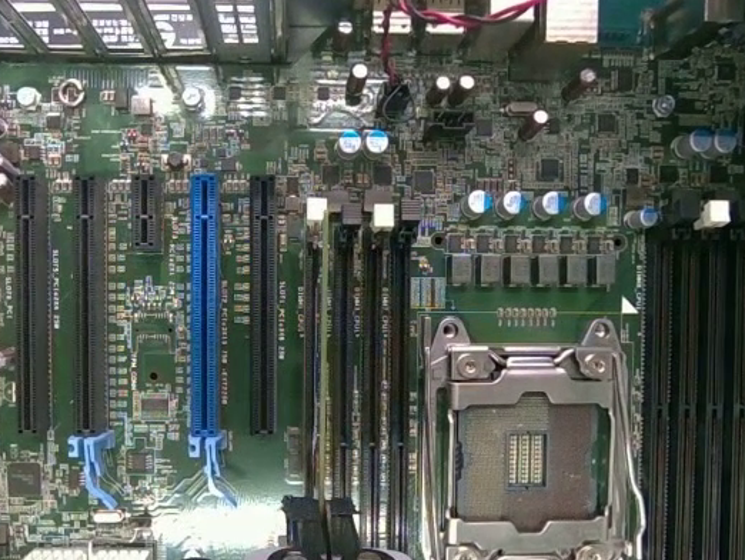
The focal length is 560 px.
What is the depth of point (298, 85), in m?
0.201
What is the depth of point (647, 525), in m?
0.203
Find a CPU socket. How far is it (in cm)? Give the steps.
Pixel: (528, 485)
Opposite edges: (421, 456), (634, 458)
Size in the image = √((634 − 421)² + (458 − 456)²) = 213 px
True size ≈ 7.7 cm
Depth = focal length × true size ÷ size in the image = 560 × 7.7 ÷ 213 = 20.2 cm
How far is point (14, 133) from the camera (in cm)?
20.0
